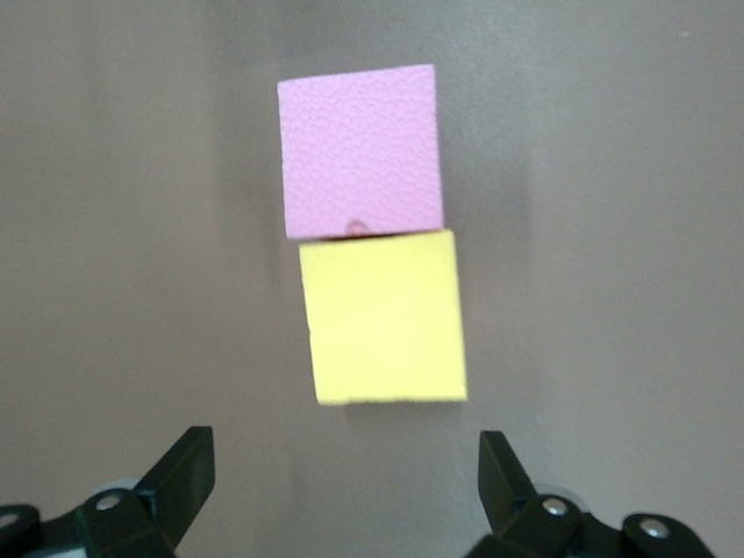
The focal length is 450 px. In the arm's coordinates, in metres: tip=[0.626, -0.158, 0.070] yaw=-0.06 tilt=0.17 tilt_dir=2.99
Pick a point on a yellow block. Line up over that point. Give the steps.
Yellow block: pixel (380, 295)
Where the gripper would land: (379, 391)
Offset right in the picture: about 0.012 m
Offset up in the picture: about 0.057 m
Picture right, in the arm's axes = (cos(yaw), sin(yaw)) = (cos(-0.06), sin(-0.06)) = (0.998, -0.060)
Picture up, in the arm's axes = (-sin(yaw), cos(yaw)) = (0.060, 0.998)
Move = offset right * picture right + offset up * picture up = 0.012 * (0.998, -0.060) + 0.057 * (0.060, 0.998) = (0.015, 0.056) m
Target = tip + move = (0.626, -0.158) + (0.015, 0.056) = (0.641, -0.102) m
Length of the move = sqrt(0.015^2 + 0.056^2) = 0.058 m
Lined up already (within 0.02 m)? 0.058 >= 0.02, so no
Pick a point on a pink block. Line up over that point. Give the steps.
Pink block: pixel (360, 150)
Where the gripper would land: (379, 391)
Offset right in the picture: about 0.005 m, after correcting for the viewing angle (in raw pixels, the point is left of the landing spot)
Offset up in the picture: about 0.112 m
Picture right, in the arm's axes = (cos(yaw), sin(yaw)) = (cos(-0.06), sin(-0.06)) = (0.998, -0.060)
Picture up, in the arm's axes = (-sin(yaw), cos(yaw)) = (0.060, 0.998)
Move = offset right * picture right + offset up * picture up = 0.005 * (0.998, -0.060) + 0.112 * (0.060, 0.998) = (0.012, 0.111) m
Target = tip + move = (0.626, -0.158) + (0.012, 0.111) = (0.638, -0.047) m
Length of the move = sqrt(0.012^2 + 0.111^2) = 0.112 m
Lined up already (within 0.02 m)? 0.112 >= 0.02, so no
